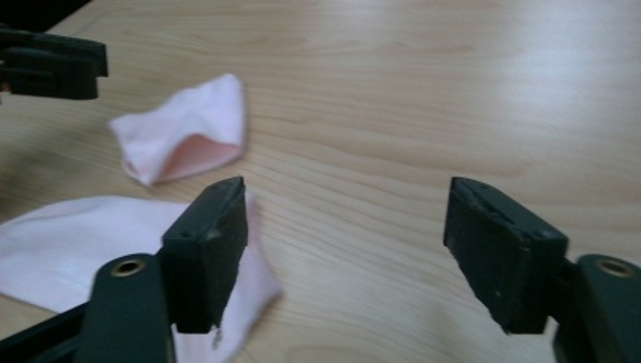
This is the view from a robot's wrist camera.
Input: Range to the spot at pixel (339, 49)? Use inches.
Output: ~10.5 in.
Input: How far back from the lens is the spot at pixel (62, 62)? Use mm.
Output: ~182 mm.
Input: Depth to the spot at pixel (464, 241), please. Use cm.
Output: ~9.2 cm.
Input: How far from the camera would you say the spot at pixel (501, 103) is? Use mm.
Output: ~193 mm.
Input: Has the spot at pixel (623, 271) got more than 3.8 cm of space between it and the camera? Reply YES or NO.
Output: YES.
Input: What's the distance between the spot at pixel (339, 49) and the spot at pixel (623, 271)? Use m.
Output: ~0.242 m.
